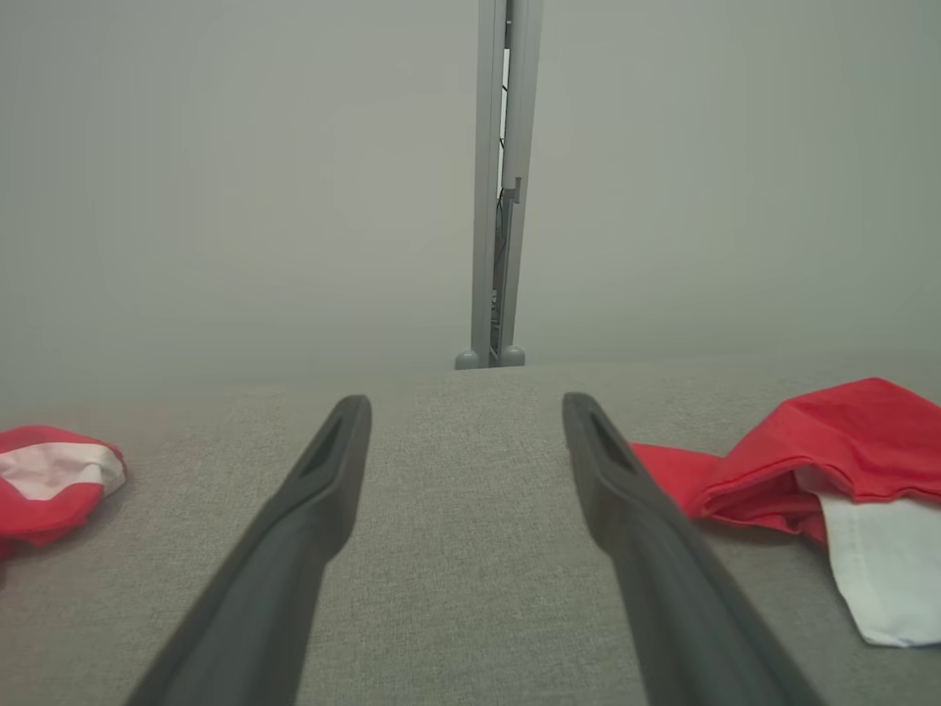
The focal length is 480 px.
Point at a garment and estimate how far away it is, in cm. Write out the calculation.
Pixel: (904, 481)
Edge pixels: (864, 381), (874, 642)
Span in pixels = √((874 - 864)² + (642 - 381)²) = 261 px
True span ≈ 14.6 cm
Depth = focal length × true span / span in pixels = 480 × 14.6 / 261 = 26.9 cm
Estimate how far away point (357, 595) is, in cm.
24.8
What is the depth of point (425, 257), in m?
0.678
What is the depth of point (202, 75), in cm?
53.3
